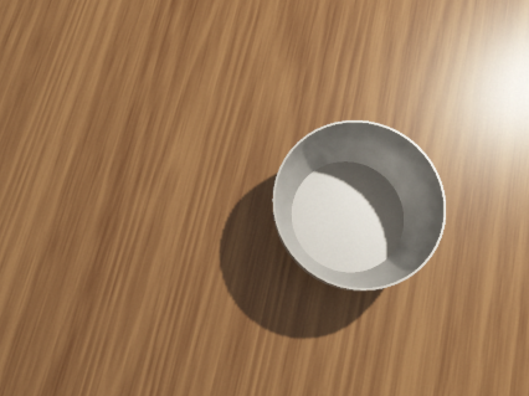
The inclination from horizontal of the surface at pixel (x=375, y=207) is 0 deg.
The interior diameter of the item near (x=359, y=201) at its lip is 9.1 centimetres.
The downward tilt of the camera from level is 76 deg.
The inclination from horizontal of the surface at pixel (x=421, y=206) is 64 deg.
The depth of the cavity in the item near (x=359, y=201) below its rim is 3.5 centimetres.
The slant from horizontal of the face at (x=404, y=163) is 70 deg.
